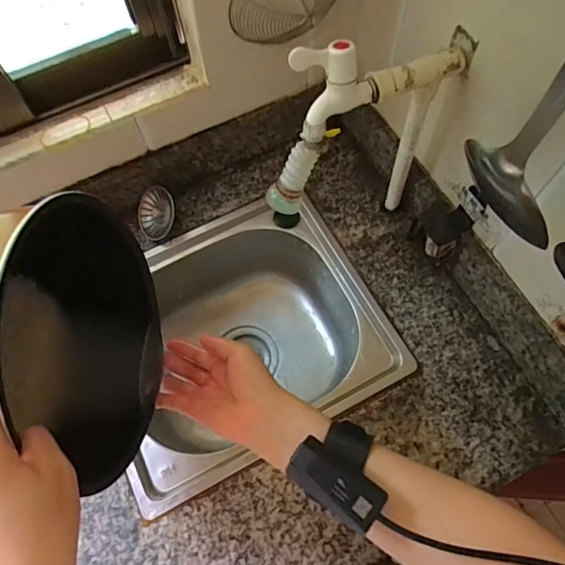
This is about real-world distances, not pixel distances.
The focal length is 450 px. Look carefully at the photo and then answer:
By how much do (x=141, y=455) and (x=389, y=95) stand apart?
1.622 feet

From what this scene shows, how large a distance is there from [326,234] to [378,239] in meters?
0.076

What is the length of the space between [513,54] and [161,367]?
1.460 feet

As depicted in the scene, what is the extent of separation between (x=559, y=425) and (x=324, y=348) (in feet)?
1.144

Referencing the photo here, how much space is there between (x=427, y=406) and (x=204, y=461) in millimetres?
284

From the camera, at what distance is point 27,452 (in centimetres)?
26.4

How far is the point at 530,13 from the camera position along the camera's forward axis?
1.207ft

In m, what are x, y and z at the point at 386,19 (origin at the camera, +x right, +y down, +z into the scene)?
(0.124, -0.314, 0.542)

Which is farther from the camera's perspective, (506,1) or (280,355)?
(280,355)

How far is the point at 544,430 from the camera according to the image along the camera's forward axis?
545 millimetres

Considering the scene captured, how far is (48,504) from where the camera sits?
24.4cm

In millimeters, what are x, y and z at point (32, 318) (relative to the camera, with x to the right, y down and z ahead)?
(-254, 37, 461)

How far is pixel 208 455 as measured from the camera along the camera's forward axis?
56.1 centimetres

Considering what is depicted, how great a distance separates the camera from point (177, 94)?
23.07 inches

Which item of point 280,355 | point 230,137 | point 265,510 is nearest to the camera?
point 265,510

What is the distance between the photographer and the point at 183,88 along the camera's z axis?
58.8 cm

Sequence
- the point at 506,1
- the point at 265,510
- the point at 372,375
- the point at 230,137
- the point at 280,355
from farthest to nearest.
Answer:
the point at 280,355, the point at 230,137, the point at 372,375, the point at 265,510, the point at 506,1

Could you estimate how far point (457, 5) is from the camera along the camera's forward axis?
43.3 cm

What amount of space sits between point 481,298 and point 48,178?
1.892 ft

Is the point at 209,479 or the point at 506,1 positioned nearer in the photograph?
the point at 506,1

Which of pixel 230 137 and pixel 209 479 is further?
pixel 230 137

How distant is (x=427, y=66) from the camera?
443 millimetres

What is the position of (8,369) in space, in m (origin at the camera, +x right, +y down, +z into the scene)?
(-0.266, 0.084, 0.441)
